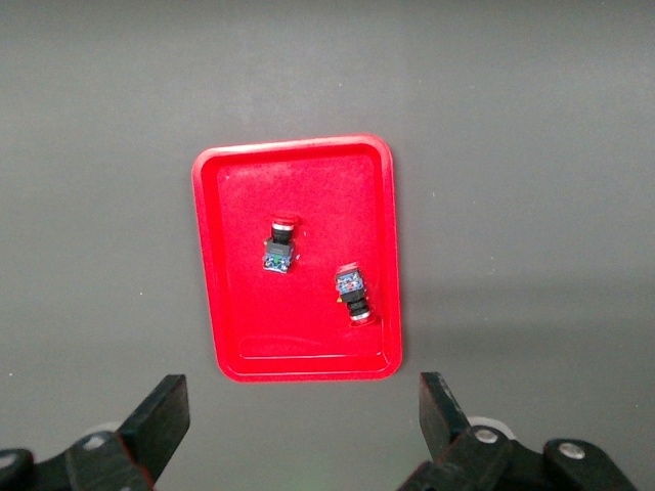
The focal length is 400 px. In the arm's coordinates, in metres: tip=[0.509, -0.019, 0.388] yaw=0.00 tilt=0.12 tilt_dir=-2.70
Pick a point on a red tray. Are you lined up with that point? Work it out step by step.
Red tray: pixel (280, 326)
Spot straight below the gripper: (354, 254)
Gap right in the picture ~ -0.109 m
Gap up in the picture ~ -0.106 m
Picture right, in the arm's axes = (cos(yaw), sin(yaw)) = (cos(0.00), sin(0.00)) = (1.000, 0.000)
Picture up, in the arm's axes = (-sin(yaw), cos(yaw)) = (0.000, 1.000)
Move = gap right * picture right + gap up * picture up = -0.109 * (1.000, 0.000) + (-0.106) * (0.000, 1.000) = (-0.109, -0.106) m
Goal = tip + move = (0.509, -0.019) + (-0.109, -0.106) = (0.400, -0.125) m
Length of the move = sqrt((-0.109)**2 + (-0.106)**2) = 0.152 m
Lined up (within 0.02 m)? 0.152 >= 0.02, so no
